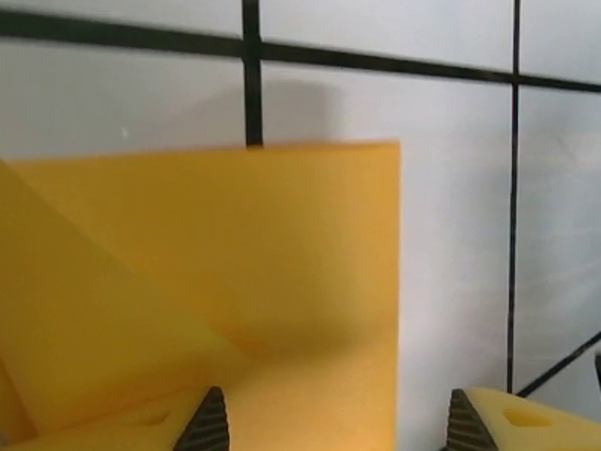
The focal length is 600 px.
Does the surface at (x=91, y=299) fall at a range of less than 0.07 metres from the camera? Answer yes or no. no
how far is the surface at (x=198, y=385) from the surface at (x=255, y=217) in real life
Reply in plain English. Around 0.027 metres, point to point.
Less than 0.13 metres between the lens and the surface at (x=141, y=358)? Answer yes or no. yes
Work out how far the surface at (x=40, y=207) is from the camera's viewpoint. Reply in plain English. Around 0.077 metres.
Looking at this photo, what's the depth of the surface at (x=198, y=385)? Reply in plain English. It's roughly 0.094 metres from the lens.
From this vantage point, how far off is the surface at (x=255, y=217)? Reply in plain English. The surface at (x=255, y=217) sits about 0.097 metres away.
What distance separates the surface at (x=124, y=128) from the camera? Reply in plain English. 0.087 metres from the camera.
